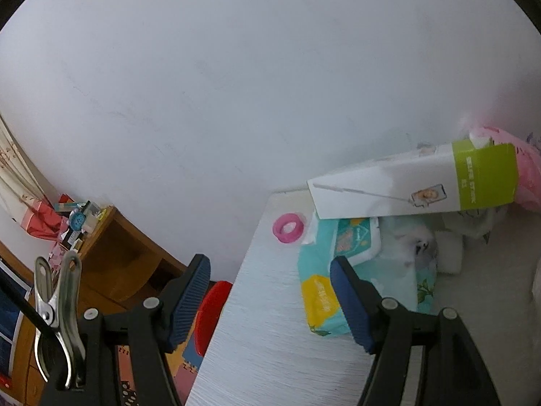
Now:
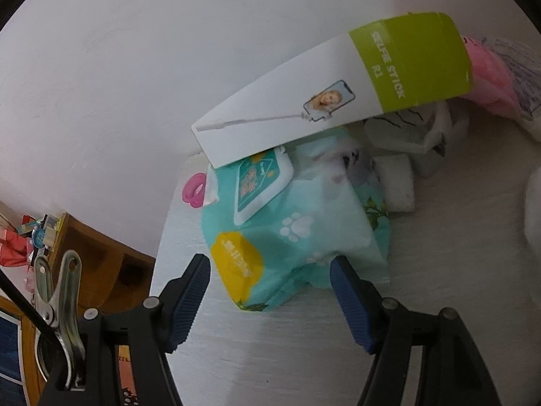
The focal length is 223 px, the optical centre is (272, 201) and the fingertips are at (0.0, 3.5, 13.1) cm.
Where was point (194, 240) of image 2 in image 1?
[280, 271]
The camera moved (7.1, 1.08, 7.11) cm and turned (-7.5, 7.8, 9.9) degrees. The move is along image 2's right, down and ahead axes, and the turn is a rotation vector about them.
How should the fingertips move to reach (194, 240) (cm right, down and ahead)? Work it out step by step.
In image 1: (280, 271)
Lens distortion: too large to triangulate
Depth ≈ 22.9 cm
Right of the camera ≈ -8.5 cm
Down from the camera ≈ 4.2 cm
From the fingertips = (right, down, depth) - fingertips = (-8.5, 4.2, 22.9) - (0.0, 3.5, 13.1) = (-8.5, 0.7, 9.8) cm
Is that point where the fingertips would close? no
